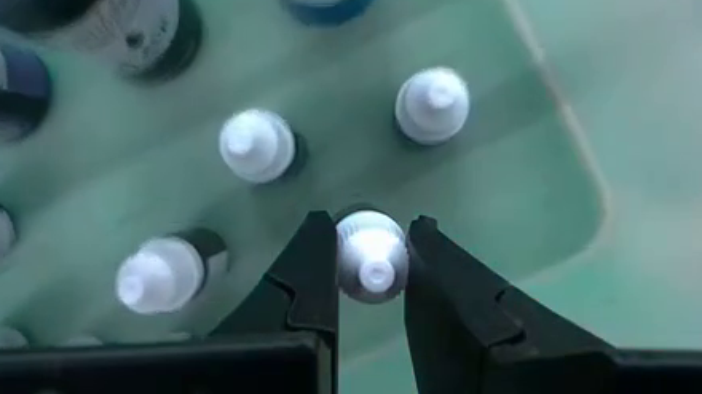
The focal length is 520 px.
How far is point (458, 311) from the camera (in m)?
0.068
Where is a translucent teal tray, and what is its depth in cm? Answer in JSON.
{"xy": [627, 185], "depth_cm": 16.0}
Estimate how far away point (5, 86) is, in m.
0.144
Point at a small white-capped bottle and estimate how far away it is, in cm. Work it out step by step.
Location: (166, 271)
Opposite edges: (146, 240), (193, 297)
Span in the image = √((193 - 146)² + (297 - 240)²) = 74 px
Actual span ≈ 1.9 cm
Distance from the camera = focal length · actual span / span in the image = 520 · 1.9 / 74 = 13.4 cm
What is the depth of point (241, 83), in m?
0.169
